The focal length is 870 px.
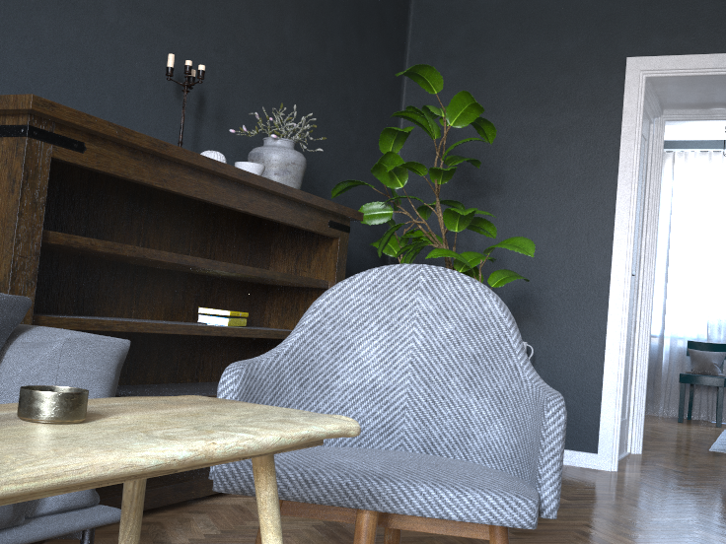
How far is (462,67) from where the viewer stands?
5.26 m

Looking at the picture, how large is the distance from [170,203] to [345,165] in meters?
1.56

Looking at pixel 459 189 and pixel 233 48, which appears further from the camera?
pixel 459 189

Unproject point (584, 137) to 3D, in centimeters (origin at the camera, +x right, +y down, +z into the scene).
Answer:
(125, -76, 489)

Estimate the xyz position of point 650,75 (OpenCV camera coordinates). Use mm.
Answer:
(1588, -1088, 4754)

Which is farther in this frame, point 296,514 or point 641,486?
point 641,486

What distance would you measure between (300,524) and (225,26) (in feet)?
6.88

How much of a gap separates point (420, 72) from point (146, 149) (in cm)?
180

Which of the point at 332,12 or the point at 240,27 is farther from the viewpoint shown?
the point at 332,12

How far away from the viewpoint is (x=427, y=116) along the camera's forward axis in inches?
160

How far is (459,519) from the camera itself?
1.46 meters

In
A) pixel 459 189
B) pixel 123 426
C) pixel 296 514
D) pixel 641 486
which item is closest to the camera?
pixel 123 426

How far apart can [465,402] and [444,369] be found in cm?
9

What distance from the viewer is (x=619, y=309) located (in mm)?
4683

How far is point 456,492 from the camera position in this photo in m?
1.47

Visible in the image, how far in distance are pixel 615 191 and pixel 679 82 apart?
2.66 ft

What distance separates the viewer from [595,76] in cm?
490

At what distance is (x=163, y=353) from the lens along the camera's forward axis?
3.43 meters

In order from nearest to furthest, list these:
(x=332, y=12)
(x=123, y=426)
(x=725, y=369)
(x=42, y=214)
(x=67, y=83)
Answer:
(x=123, y=426), (x=42, y=214), (x=67, y=83), (x=332, y=12), (x=725, y=369)

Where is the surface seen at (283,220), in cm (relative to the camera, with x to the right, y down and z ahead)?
(-31, -20, 344)

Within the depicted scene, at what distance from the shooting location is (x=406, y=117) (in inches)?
165

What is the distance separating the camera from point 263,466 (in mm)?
1015

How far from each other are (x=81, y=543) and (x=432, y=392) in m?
0.82
